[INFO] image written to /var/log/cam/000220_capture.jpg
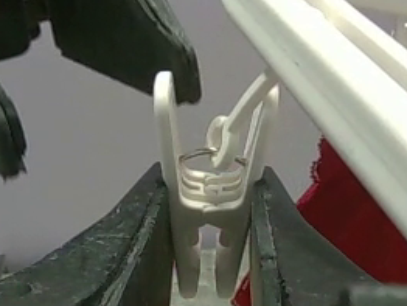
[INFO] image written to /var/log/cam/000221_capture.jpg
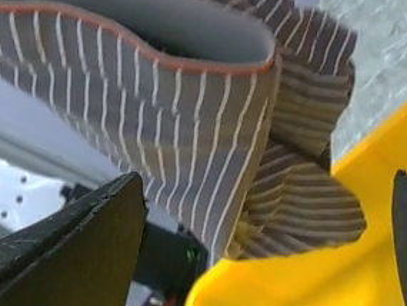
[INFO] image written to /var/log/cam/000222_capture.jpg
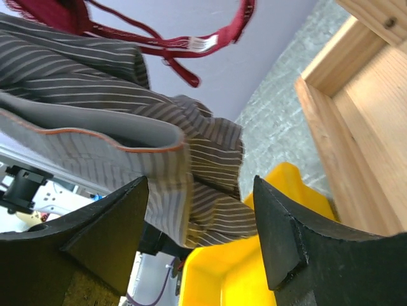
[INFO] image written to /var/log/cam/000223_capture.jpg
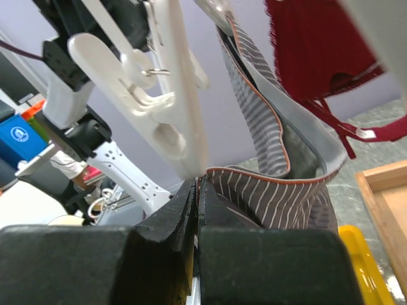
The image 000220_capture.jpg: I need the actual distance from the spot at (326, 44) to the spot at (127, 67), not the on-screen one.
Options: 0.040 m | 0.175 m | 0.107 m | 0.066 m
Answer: 0.066 m
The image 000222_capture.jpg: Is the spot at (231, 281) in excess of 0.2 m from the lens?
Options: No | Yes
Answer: Yes
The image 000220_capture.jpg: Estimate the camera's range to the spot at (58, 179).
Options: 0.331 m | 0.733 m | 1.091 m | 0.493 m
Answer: 0.733 m
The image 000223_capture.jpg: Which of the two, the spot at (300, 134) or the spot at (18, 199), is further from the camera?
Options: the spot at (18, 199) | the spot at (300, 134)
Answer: the spot at (18, 199)
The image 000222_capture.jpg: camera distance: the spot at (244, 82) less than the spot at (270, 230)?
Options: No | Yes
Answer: No
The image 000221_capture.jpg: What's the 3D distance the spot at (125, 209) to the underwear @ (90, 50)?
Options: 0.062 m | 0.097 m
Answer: 0.062 m
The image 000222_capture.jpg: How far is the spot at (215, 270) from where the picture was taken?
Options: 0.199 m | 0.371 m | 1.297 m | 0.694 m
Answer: 0.371 m
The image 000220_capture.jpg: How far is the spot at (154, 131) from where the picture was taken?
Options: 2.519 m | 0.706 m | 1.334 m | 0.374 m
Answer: 0.706 m
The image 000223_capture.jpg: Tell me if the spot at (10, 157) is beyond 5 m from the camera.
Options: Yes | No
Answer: No
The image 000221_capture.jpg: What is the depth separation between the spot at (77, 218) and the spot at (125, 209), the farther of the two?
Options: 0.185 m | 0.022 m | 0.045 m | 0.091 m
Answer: 0.022 m
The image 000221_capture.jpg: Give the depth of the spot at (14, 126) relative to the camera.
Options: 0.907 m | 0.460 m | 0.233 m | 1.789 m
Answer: 0.907 m
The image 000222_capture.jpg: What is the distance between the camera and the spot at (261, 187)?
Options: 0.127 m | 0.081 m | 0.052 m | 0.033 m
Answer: 0.127 m
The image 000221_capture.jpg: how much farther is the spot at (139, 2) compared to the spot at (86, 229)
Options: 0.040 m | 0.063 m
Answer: 0.063 m
